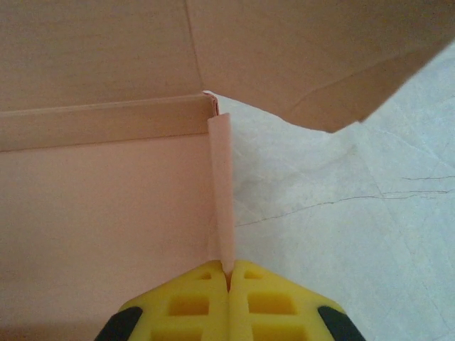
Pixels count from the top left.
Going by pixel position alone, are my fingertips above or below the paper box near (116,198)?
Below.
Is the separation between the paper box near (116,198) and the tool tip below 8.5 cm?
Yes.
